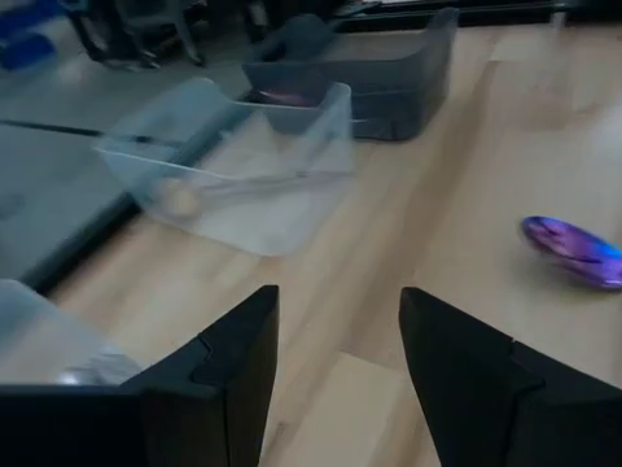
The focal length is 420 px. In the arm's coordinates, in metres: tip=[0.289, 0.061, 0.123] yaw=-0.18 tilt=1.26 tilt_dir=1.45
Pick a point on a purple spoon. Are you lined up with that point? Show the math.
Purple spoon: at (598, 257)
Spot straight below the gripper: below the image
Gap right in the image ≈ 0.139 m
Gap up in the image ≈ 0.107 m
Image right, in the arm's axes = (cos(yaw), sin(yaw)) = (cos(-0.18), sin(-0.18)) = (0.984, -0.179)
Image up, in the arm's axes = (-sin(yaw), cos(yaw)) = (0.179, 0.984)
Move = gap right × image right + gap up × image up = 0.139 × (0.984, -0.179) + 0.107 × (0.179, 0.984) = (0.156, 0.080) m
Target = tip + move = (0.289, 0.061) + (0.156, 0.080) = (0.445, 0.141) m
Length of the move = √(0.156² + 0.080²) = 0.175 m
Lined up (within 0.02 m)? 0.175 ≥ 0.02, so no
